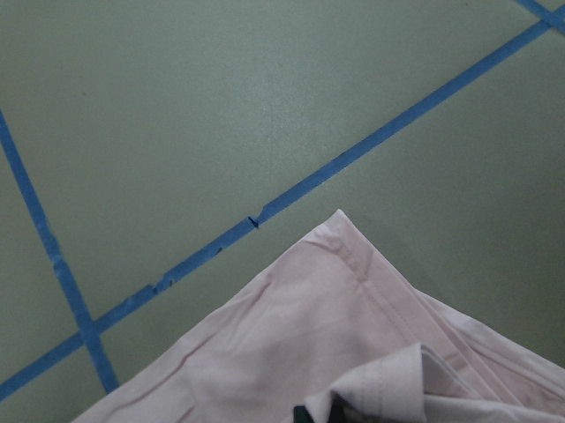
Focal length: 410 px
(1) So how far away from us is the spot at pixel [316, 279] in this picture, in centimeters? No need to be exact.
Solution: I'd estimate 25 cm.
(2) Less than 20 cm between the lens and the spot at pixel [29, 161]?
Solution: No.
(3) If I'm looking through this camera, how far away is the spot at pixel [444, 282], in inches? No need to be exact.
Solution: Its depth is about 10 in.
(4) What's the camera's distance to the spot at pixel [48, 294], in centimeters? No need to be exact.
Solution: The camera is 28 cm from the spot at pixel [48, 294].
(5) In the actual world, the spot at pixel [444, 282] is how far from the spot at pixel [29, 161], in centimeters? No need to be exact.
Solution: I get 32 cm.
